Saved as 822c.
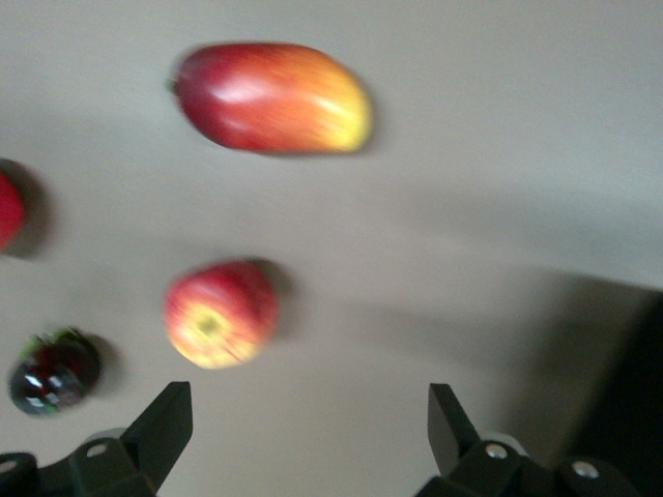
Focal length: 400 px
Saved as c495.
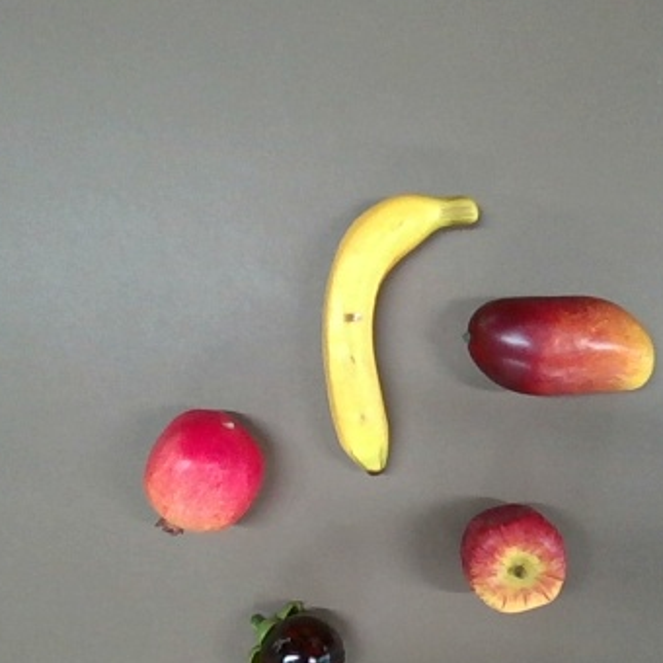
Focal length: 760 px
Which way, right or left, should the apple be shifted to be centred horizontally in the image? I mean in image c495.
Left
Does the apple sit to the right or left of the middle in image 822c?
Left
